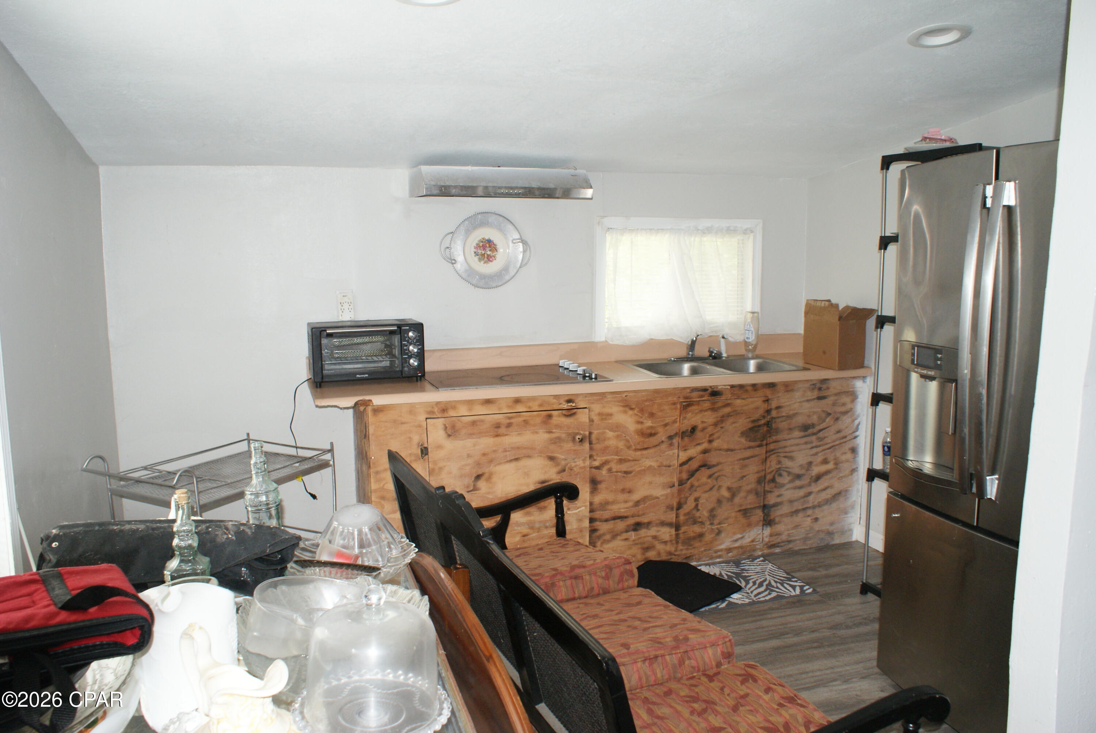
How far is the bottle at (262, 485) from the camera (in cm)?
200.2
